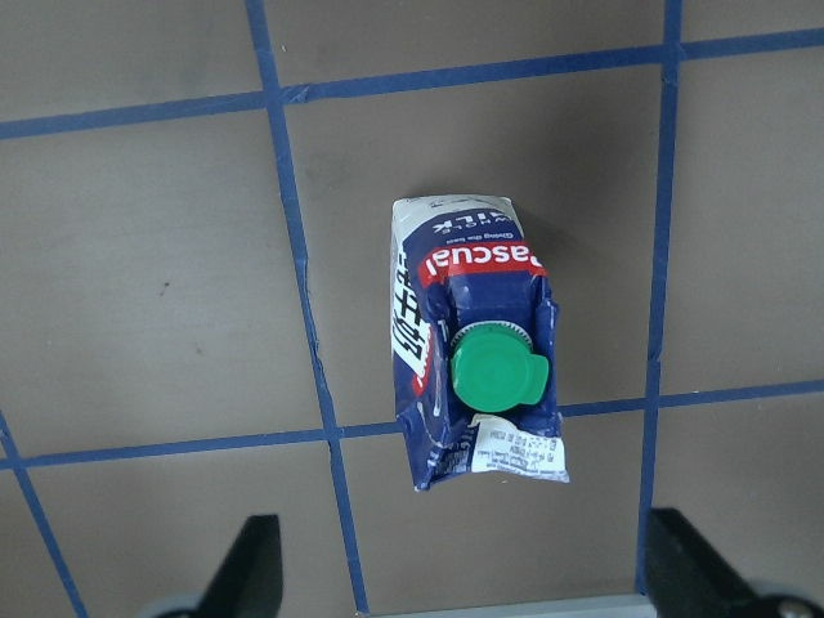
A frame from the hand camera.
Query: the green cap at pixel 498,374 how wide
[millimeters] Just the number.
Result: 35
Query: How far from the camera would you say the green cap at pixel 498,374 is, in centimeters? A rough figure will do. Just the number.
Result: 21
